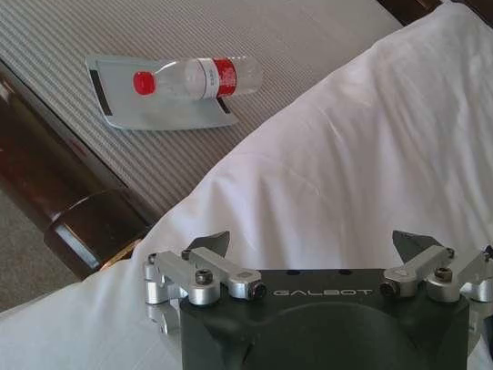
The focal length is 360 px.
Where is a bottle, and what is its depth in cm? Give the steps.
Pixel: (188, 78)
Edge pixels: (134, 82), (262, 77)
Apparent size = √((262 - 134)² + (82 - 77)²) = 128 px
True size ≈ 20.9 cm
Distance from the camera = focal length · true size / apparent size = 360 · 20.9 / 128 = 58.8 cm
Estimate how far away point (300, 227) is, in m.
0.278
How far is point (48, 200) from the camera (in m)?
0.252
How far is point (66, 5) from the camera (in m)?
0.571
